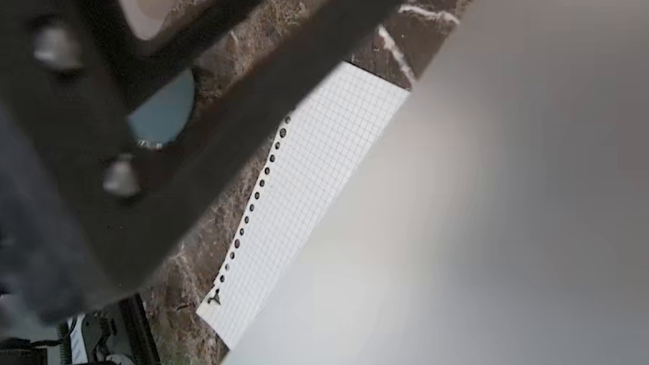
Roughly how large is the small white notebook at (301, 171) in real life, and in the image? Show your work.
Physical span ≈ 21.1 cm
Edges: (202, 317), (369, 73)
Apparent span = sqrt((369 - 202)^2 + (317 - 73)^2) = 296 px
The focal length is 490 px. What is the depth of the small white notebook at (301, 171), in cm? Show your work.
Depth = focal length * physical span / apparent span = 490 * 21.1 / 296 = 34.9 cm
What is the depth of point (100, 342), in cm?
44.3
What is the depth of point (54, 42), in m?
0.070
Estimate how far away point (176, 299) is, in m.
0.404
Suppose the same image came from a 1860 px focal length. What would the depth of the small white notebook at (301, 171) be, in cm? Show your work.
Depth = focal length * physical span / apparent span = 1860 * 21.1 / 296 = 132.6 cm
